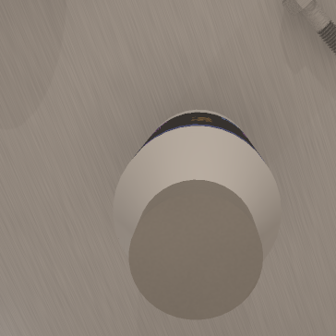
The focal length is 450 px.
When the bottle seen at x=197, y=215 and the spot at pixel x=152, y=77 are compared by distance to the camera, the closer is the bottle seen at x=197, y=215.
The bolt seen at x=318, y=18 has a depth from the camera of 18 centimeters.
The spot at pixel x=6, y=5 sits 19 centimeters from the camera.
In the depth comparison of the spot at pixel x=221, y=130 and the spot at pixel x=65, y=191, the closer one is the spot at pixel x=221, y=130.
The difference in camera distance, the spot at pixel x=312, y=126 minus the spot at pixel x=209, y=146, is 7 centimeters.
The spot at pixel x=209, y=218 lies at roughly 10 centimeters from the camera.
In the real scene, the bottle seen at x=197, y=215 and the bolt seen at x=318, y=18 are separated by 12 centimeters, point to point.
